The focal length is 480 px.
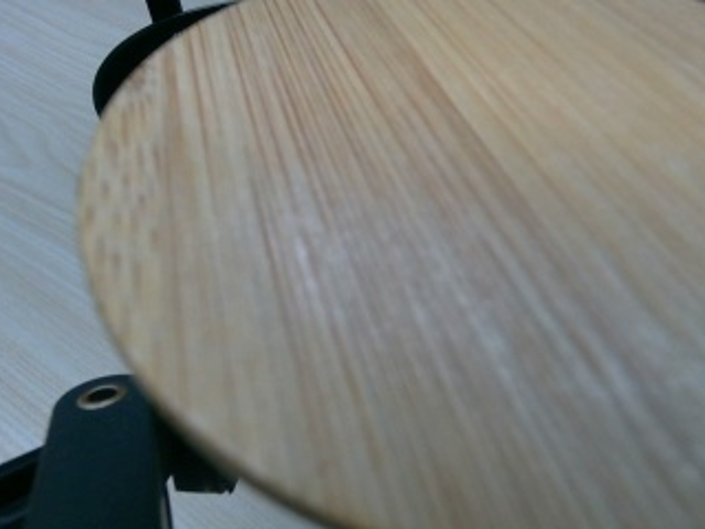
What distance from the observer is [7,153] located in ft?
1.017

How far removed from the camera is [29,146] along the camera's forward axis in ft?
1.032

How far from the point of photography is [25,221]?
27.1cm

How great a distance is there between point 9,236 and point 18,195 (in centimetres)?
3.4

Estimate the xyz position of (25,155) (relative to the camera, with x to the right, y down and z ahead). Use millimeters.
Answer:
(-201, -67, 309)

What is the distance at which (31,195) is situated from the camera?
0.285 metres

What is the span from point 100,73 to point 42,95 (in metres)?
0.097

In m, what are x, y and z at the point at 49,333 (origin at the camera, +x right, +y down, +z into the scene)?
(-0.136, 0.031, 0.224)

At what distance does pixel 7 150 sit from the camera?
0.311 metres

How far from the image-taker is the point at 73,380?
0.209 metres

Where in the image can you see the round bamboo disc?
(496, 265)

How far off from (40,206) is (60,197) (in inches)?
0.43

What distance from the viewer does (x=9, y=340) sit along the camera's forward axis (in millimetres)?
222

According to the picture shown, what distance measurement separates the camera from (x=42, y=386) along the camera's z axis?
207mm
